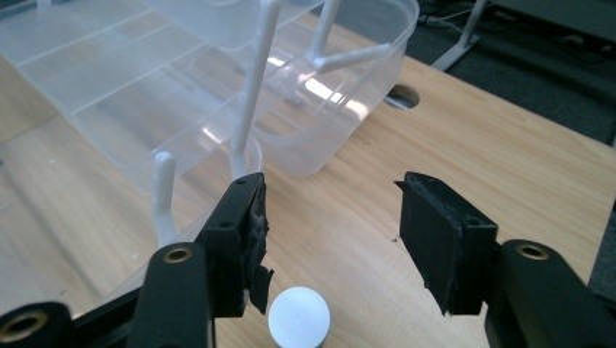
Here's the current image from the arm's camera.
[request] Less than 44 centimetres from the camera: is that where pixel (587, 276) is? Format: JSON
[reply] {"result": true}
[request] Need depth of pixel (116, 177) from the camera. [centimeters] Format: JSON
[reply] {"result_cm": 32.9}
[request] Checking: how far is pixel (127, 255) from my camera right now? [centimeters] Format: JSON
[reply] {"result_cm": 27.9}
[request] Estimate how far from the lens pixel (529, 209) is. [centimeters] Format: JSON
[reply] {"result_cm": 31.5}
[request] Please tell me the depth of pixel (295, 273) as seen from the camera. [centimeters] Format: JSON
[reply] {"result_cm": 27.4}
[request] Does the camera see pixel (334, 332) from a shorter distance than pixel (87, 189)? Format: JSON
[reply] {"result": true}
